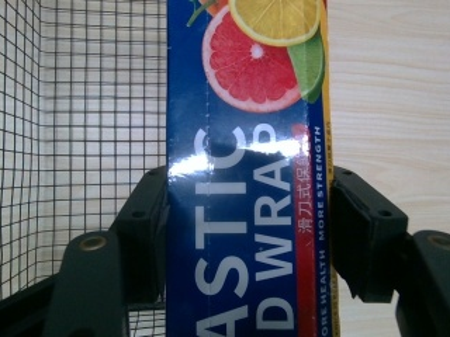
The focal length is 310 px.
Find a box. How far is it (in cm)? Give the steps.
Pixel: (251, 281)
Opposite edges: (169, 168), (331, 168)
Size in the image = 331 − 169 = 162 px
Actual size ≈ 4.5 cm
Distance from the camera = focal length × actual size / size in the image = 310 × 4.5 / 162 = 8.6 cm
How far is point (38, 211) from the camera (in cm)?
26.2
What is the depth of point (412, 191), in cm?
31.7
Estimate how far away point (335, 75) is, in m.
0.31
